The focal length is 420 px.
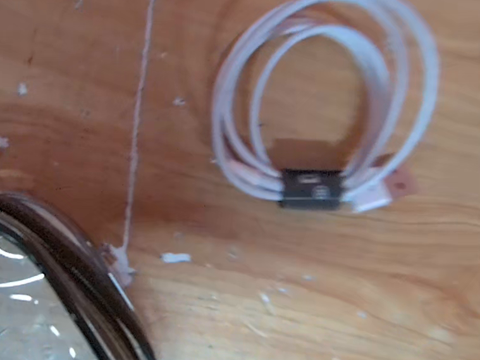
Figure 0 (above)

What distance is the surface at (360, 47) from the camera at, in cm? approx. 16.9 centimetres
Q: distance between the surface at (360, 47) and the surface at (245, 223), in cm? approx. 7.6 centimetres
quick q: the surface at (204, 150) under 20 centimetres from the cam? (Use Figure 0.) yes
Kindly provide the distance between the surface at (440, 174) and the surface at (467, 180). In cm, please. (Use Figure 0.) approx. 1.1 centimetres
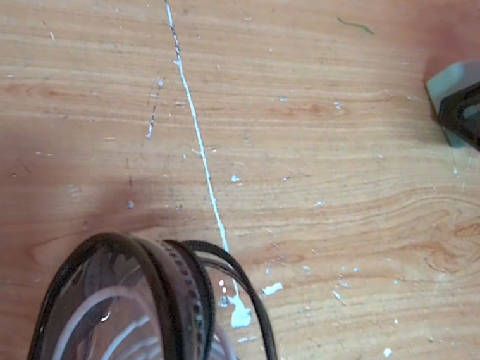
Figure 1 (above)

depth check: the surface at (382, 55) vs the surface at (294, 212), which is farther the surface at (382, 55)
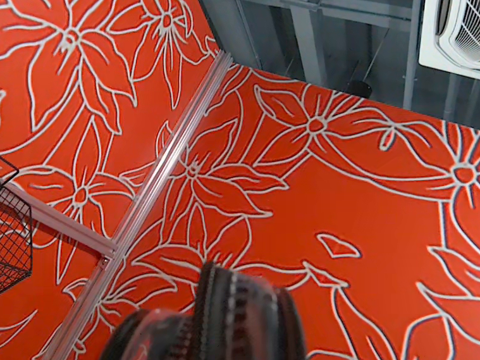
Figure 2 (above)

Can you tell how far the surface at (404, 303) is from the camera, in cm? approx. 80.5 centimetres
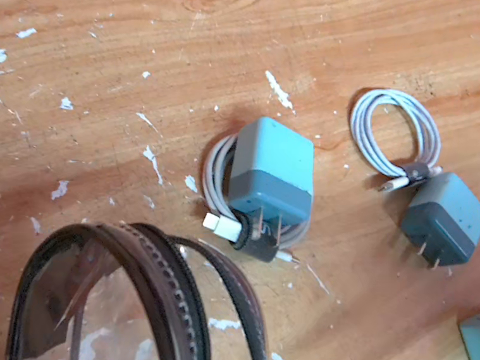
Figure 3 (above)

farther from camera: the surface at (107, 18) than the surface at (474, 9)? no
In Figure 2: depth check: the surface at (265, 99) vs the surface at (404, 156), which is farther the surface at (265, 99)
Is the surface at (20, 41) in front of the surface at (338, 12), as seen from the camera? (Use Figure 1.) yes
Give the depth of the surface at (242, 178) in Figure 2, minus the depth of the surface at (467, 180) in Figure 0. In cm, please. 80.6 centimetres
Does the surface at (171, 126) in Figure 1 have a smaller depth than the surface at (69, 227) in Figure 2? yes
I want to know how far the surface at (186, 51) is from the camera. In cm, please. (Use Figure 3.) approx. 26.3 centimetres
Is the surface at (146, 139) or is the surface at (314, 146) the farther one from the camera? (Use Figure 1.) the surface at (314, 146)
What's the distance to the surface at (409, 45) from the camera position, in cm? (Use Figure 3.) approx. 36.2 centimetres
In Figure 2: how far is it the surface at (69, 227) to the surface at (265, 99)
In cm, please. approx. 53.3 centimetres
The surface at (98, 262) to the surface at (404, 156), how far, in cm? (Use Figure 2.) approx. 69.4 centimetres
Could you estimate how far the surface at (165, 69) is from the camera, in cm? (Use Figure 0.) approx. 15.0 centimetres
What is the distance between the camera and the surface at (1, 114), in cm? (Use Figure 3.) approx. 20.1 centimetres
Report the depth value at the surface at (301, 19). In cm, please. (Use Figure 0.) approx. 16.3 centimetres
